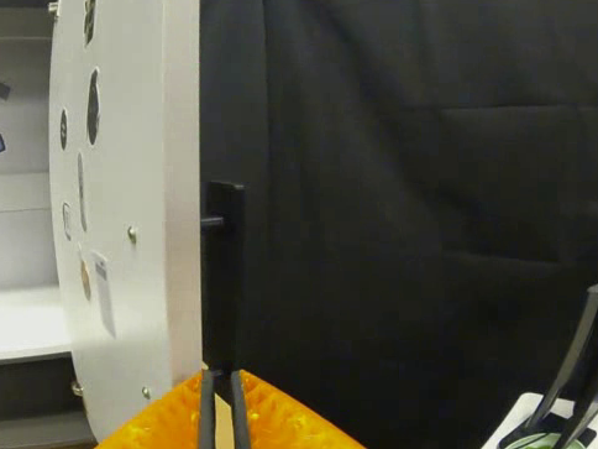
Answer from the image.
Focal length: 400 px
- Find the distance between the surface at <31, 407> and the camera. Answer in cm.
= 48.7
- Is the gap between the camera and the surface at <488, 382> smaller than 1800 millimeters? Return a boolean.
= true
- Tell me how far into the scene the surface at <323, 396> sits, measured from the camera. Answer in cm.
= 124.7
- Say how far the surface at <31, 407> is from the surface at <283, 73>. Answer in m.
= 1.214
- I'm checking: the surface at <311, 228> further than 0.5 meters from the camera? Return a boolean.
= true
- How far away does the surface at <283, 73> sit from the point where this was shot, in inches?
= 47.6
